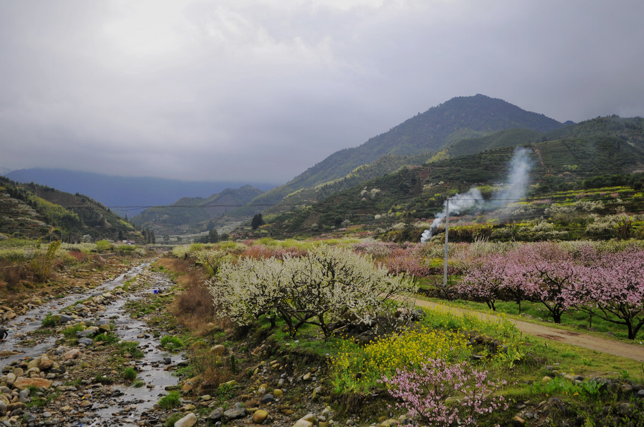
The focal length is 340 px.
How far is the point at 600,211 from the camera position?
4138 centimetres

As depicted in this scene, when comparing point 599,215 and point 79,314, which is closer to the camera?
point 79,314

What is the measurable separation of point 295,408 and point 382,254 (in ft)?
81.4

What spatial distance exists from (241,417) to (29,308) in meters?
22.4

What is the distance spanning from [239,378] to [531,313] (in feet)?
44.3

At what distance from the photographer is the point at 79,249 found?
61963mm

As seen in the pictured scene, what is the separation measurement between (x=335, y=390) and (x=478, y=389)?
12.2ft

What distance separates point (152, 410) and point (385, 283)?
29.1 ft

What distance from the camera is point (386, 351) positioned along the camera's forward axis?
32.2 ft

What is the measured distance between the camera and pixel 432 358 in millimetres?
8761

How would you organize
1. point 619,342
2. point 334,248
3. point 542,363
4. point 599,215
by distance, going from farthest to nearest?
point 599,215 → point 334,248 → point 619,342 → point 542,363

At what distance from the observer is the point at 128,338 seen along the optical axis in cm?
1884

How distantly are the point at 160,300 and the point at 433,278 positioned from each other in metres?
22.6

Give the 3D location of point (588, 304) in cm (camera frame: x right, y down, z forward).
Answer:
(1037, 355, 1344)

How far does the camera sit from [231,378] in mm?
12874

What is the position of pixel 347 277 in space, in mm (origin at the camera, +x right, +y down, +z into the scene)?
(981, 2496, 13227)

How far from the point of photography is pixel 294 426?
8.35 m

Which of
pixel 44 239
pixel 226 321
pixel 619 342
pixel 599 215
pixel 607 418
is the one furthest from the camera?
pixel 44 239

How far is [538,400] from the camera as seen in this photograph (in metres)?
6.63

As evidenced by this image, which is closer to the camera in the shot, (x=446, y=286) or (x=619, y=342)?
(x=619, y=342)

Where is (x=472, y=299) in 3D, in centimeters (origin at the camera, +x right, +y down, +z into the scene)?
(890, 509, 2043)

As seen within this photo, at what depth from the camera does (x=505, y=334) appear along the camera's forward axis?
33.9 feet

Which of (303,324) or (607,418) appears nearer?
(607,418)
